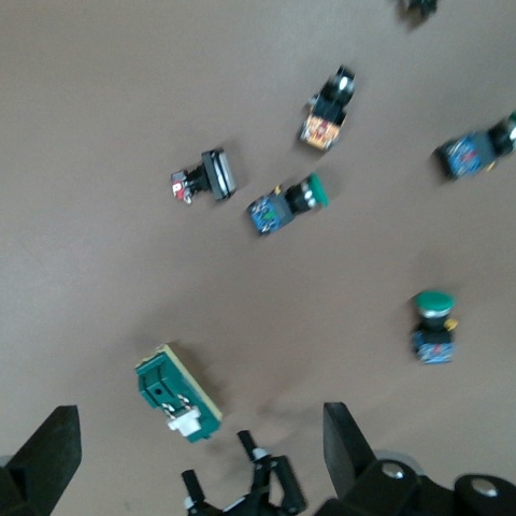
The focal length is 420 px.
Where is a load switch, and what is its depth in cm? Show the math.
Pixel: (176, 392)
Edge pixels: (146, 359), (208, 437)
Apparent size = sqrt((208 - 146)^2 + (437 - 359)^2) = 100 px
True size ≈ 12.2 cm
Depth = focal length * true size / apparent size = 420 * 12.2 / 100 = 51.2 cm
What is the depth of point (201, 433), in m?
0.500
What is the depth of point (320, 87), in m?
0.415
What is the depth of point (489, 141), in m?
0.395
